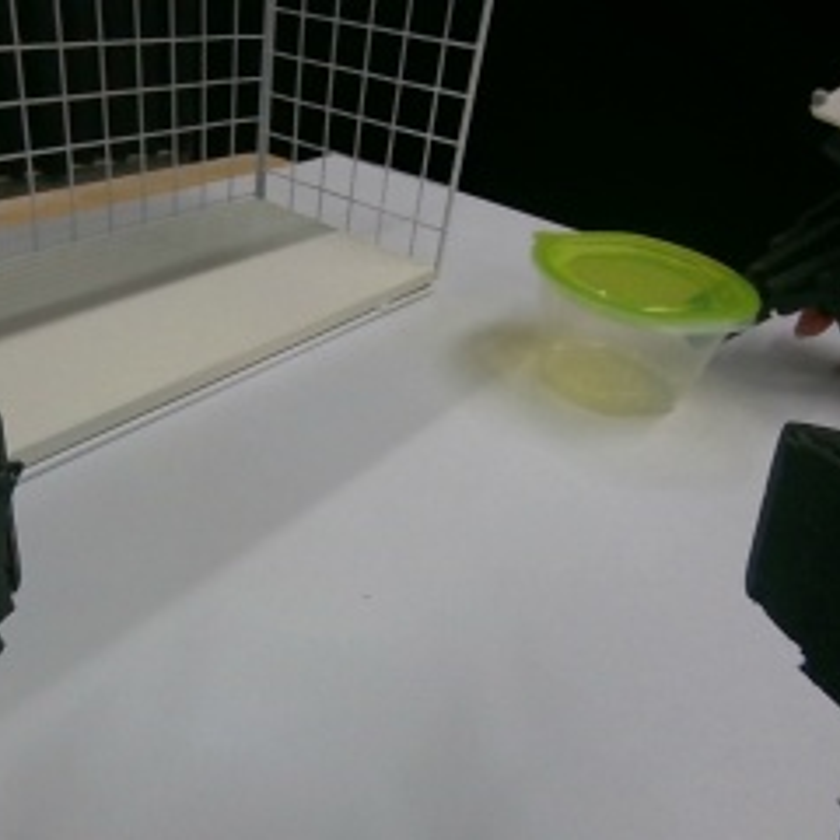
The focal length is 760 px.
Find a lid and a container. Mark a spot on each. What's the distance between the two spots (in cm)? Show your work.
Lid: at (635, 274), depth ≈ 40.9 cm
Container: at (694, 299), depth ≈ 39.2 cm
Difference in the image plane ≈ 2.9 cm
Depth difference = 40.9 − 39.2 = 1.7 cm
Straight-line distance = √(difference in the image plane² + depth difference²) = √(2.9² + 1.7²) = 3.4 cm
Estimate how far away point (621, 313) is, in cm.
35.4
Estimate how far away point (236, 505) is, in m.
0.292
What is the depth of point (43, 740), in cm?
20.3
